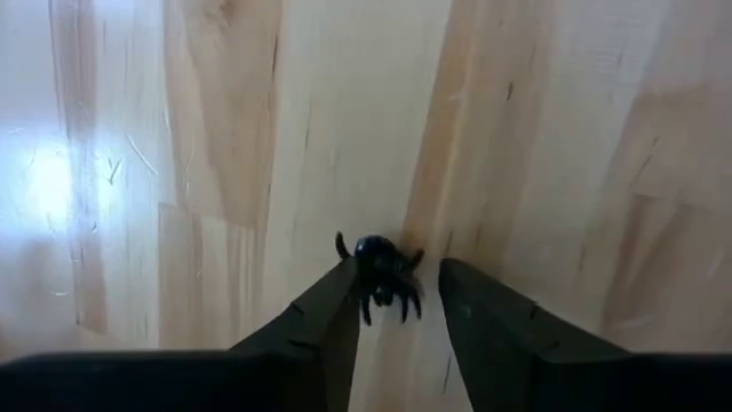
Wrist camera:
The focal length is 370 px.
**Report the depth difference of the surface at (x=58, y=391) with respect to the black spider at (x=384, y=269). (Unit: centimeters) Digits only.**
-7.1

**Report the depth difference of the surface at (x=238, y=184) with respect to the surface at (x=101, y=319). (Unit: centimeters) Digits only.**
-3.5

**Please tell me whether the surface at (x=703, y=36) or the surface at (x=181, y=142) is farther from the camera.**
surface at (x=181, y=142)

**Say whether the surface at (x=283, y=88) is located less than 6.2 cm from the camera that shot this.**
nope

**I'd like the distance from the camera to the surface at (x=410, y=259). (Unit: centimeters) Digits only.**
10.8

